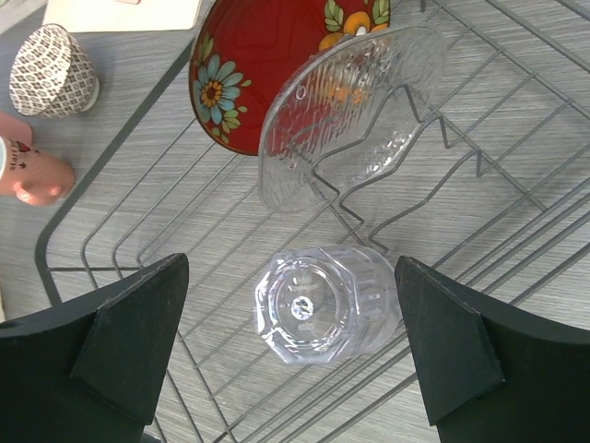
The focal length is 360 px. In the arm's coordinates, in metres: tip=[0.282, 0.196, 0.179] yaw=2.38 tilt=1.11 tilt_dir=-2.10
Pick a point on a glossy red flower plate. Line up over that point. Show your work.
Glossy red flower plate: at (253, 43)
Going straight down, the gripper lands at: (334, 271)
Gap right in the picture ≈ -0.048 m
Gap up in the picture ≈ 0.148 m
Picture right, in the arm's axes = (cos(yaw), sin(yaw)) = (cos(2.38), sin(2.38)) = (-0.724, 0.690)
Picture up, in the arm's axes = (-sin(yaw), cos(yaw)) = (-0.690, -0.724)
Move = gap right · picture right + gap up · picture up = -0.048 · (-0.724, 0.690) + 0.148 · (-0.690, -0.724) = (-0.067, -0.140) m
Target = tip + move = (0.282, 0.196) + (-0.067, -0.140) = (0.215, 0.056) m
Length of the move = √((-0.067)² + (-0.140)²) = 0.155 m
Already lined up (within 0.02 m)? 0.155 ≥ 0.02, so no
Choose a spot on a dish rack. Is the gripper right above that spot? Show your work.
Dish rack: at (484, 198)
Going straight down, the gripper lands at: (334, 271)
Gap right in the picture ≈ 0.083 m
Gap up in the picture ≈ 0.057 m
Picture right, in the arm's axes = (cos(yaw), sin(yaw)) = (cos(2.38), sin(2.38)) = (-0.724, 0.690)
Picture up, in the arm's axes = (-sin(yaw), cos(yaw)) = (-0.690, -0.724)
Move = gap right · picture right + gap up · picture up = 0.083 · (-0.724, 0.690) + 0.057 · (-0.690, -0.724) = (-0.099, 0.016) m
Target = tip + move = (0.282, 0.196) + (-0.099, 0.016) = (0.183, 0.212) m
Length of the move = √((-0.099)² + 0.016²) = 0.100 m
Lined up (within 0.02 m)? 0.100 ≥ 0.02, so no
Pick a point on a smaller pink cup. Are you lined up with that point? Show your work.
Smaller pink cup: at (33, 175)
Going straight down, the gripper lands at: (334, 271)
Gap right in the picture ≈ -0.376 m
Gap up in the picture ≈ 0.117 m
Picture right, in the arm's axes = (cos(yaw), sin(yaw)) = (cos(2.38), sin(2.38)) = (-0.724, 0.690)
Picture up, in the arm's axes = (-sin(yaw), cos(yaw)) = (-0.690, -0.724)
Move = gap right · picture right + gap up · picture up = -0.376 · (-0.724, 0.690) + 0.117 · (-0.690, -0.724) = (0.191, -0.344) m
Target = tip + move = (0.282, 0.196) + (0.191, -0.344) = (0.473, -0.148) m
Length of the move = √(0.191² + (-0.344)²) = 0.393 m
Lined up (within 0.02 m)? 0.393 ≥ 0.02, so no
